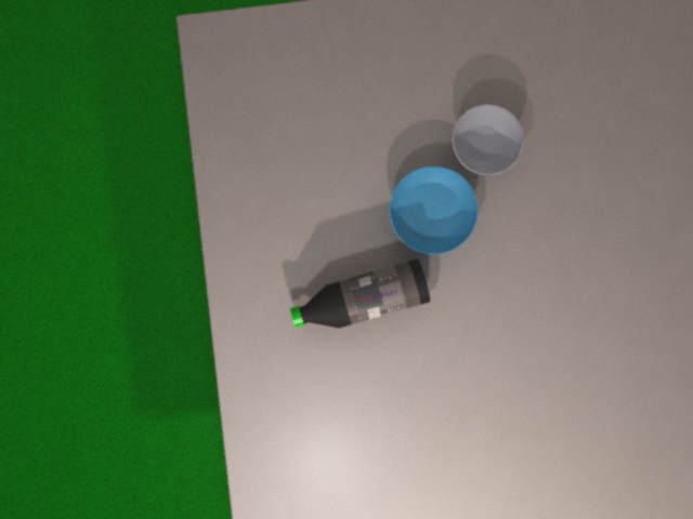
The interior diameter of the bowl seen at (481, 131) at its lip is 0.099 m.
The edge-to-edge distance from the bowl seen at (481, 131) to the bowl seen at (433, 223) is 0.013 m.
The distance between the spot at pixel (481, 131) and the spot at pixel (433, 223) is 0.155 m.
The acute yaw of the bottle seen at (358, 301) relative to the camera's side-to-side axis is 16°.
